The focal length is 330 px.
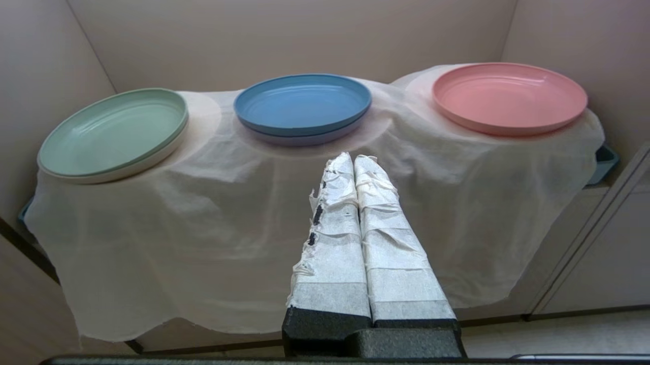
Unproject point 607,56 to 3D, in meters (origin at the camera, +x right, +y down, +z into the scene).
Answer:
(0.367, -0.169, 0.429)

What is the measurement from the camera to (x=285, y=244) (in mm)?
426

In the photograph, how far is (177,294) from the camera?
442 mm

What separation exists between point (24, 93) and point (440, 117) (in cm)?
57.7

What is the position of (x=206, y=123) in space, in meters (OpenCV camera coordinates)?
(-0.172, -0.089, 0.476)

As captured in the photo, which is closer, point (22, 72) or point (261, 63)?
point (22, 72)

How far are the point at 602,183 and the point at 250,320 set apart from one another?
52.6cm

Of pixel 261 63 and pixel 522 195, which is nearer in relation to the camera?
pixel 522 195

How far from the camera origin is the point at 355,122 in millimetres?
425

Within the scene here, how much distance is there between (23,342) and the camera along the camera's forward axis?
57.8 cm

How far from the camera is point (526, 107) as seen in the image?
0.464 m

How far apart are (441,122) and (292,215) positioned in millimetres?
237

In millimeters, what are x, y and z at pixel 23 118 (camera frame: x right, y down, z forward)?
(-413, -91, 448)

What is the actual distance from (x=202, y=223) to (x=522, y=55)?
618 mm

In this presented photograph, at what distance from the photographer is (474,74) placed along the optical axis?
537mm

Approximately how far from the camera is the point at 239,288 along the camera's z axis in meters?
0.439

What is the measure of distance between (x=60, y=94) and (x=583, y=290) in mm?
973

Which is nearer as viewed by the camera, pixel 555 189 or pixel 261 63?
pixel 555 189

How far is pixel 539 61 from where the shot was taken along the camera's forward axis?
1.834ft

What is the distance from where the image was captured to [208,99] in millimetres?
539

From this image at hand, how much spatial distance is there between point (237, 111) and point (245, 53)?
0.240m
